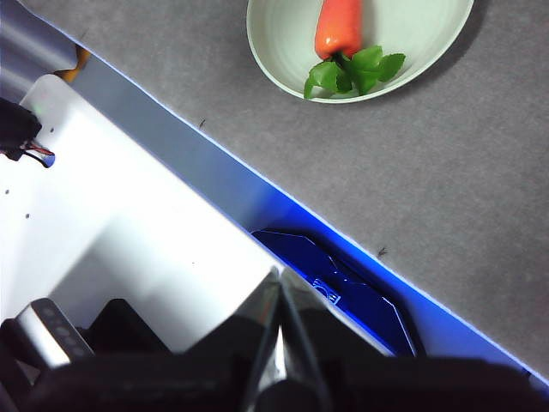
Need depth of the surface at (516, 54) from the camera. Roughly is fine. 308 mm
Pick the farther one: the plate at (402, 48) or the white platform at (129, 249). the white platform
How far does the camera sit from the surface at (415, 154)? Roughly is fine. 322 mm
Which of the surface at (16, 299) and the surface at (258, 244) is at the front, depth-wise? the surface at (258, 244)
